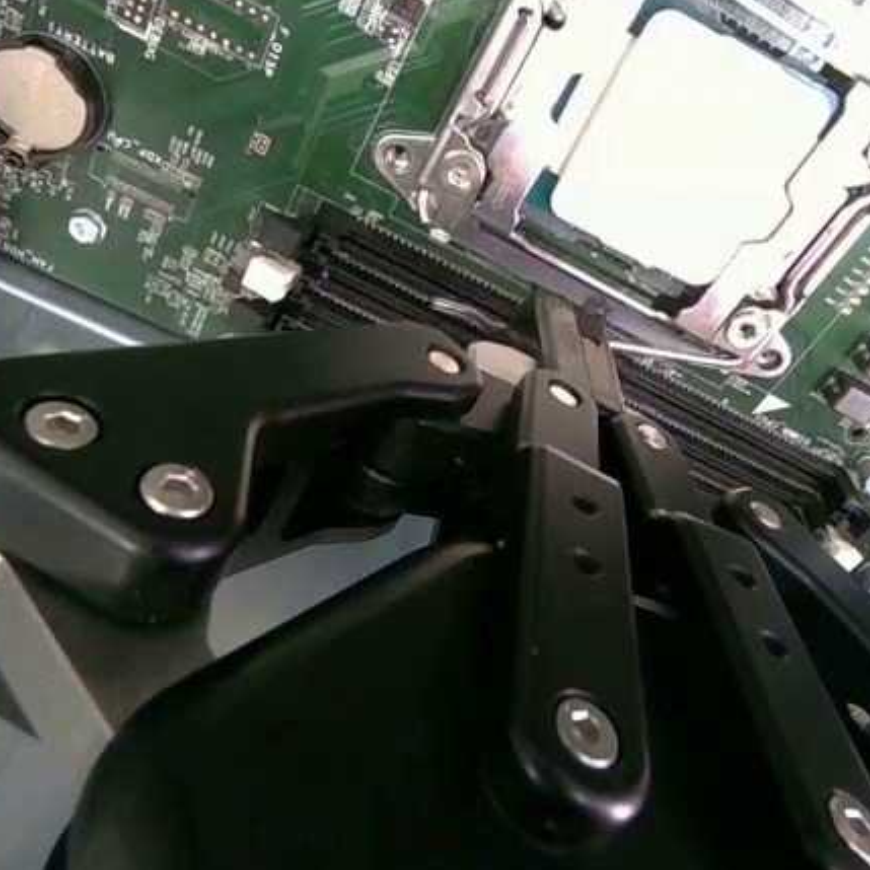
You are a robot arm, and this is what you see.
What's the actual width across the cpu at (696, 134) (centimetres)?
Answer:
about 4.3 centimetres
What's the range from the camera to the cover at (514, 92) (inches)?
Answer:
about 5.8 inches
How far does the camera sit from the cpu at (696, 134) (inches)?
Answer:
about 5.8 inches
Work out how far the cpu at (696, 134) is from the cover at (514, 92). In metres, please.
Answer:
about 0.035 metres
